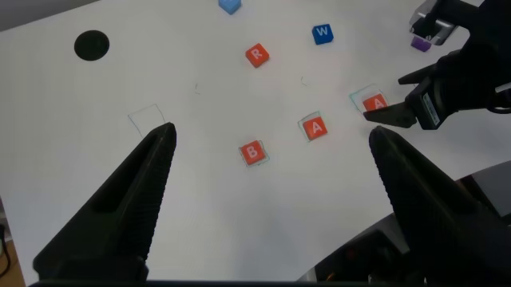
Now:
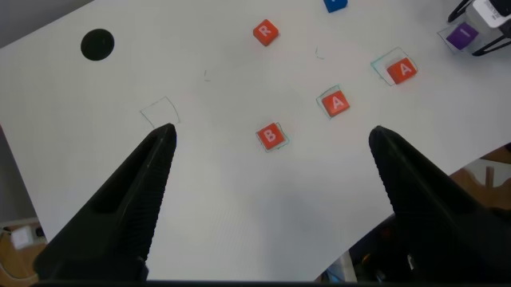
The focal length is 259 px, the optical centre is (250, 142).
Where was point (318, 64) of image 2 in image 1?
[302, 90]
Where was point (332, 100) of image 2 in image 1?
[312, 124]
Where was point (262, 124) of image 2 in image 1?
[245, 141]
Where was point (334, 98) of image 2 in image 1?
[314, 123]
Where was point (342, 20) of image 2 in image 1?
[327, 53]
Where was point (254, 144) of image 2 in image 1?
[236, 159]
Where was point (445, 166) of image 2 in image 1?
hidden
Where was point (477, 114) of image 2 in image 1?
[435, 150]
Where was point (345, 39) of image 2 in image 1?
[328, 70]
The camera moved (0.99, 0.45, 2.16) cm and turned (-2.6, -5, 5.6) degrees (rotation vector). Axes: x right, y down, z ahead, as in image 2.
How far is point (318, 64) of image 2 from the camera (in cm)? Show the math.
Match in image 1: (302, 90)
Lens distortion: small
Without the rotation = (302, 90) rotated by (2.6, 5, -5.6) degrees = (321, 70)
Shift in y = 70 - 64 = 6 px, too small to triangulate
Depth ≈ 41.7 cm
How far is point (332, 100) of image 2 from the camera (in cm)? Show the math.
Match in image 1: (312, 124)
Lens distortion: small
Without the rotation = (312, 124) rotated by (2.6, 5, -5.6) degrees = (334, 104)
Shift in y = 104 - 100 = 4 px, too small to triangulate
Depth ≈ 39.2 cm
